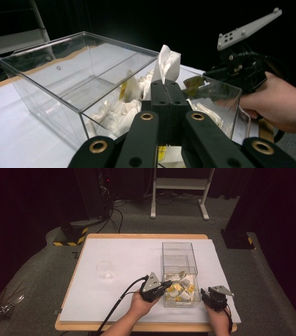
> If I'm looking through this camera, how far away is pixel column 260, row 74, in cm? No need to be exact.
28cm
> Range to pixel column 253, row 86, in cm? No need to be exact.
28cm
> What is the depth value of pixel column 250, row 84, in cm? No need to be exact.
28cm
